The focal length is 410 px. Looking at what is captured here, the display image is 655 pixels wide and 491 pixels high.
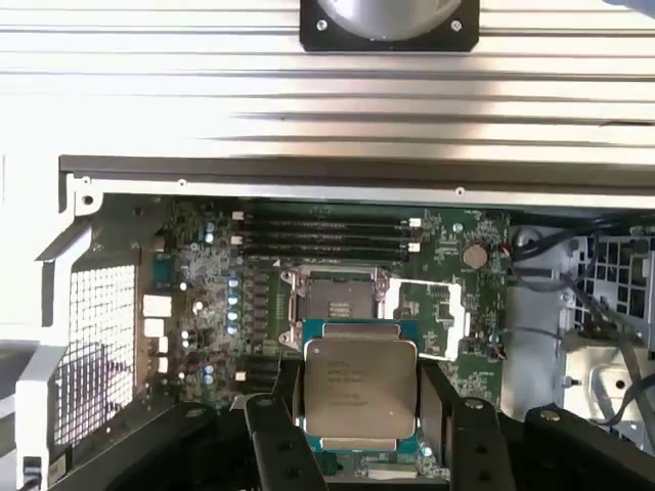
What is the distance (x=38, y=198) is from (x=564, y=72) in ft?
1.353

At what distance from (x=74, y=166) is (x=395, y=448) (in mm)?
202

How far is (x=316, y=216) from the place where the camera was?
350 mm

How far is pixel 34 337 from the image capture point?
0.388m

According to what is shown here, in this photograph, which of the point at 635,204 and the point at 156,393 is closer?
the point at 635,204

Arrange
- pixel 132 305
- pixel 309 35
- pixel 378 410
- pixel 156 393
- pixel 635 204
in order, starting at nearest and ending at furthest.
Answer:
pixel 378 410 → pixel 635 204 → pixel 132 305 → pixel 156 393 → pixel 309 35

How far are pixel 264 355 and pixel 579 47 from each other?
1.282ft

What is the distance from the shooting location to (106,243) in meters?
0.252

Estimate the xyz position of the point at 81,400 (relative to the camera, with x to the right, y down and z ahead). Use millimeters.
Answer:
(-156, 95, 253)

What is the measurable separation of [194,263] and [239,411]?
0.262 meters

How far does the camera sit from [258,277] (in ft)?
1.141

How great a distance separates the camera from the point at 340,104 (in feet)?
1.212

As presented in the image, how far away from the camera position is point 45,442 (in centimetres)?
21.1

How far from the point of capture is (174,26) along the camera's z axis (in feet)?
1.232

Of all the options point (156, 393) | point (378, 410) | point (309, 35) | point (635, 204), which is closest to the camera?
point (378, 410)

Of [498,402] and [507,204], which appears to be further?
[498,402]

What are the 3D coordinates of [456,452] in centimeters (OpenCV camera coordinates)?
(2.8, 4.5, 8.8)

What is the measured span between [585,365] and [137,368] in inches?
13.06

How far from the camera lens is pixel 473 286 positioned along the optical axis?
1.143ft

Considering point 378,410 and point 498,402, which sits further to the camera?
point 498,402

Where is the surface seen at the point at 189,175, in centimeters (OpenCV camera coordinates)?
(-7.0, -3.8, 20.3)

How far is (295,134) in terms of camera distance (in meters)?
0.372

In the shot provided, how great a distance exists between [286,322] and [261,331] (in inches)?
0.88
